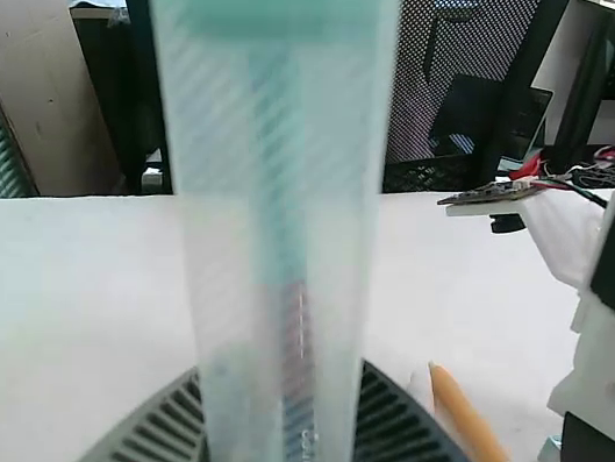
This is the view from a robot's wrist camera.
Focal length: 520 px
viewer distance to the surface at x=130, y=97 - 1.403 m
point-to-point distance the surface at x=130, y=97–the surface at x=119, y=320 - 1.212 m
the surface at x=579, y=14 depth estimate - 1.835 m
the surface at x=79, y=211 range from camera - 0.428 m
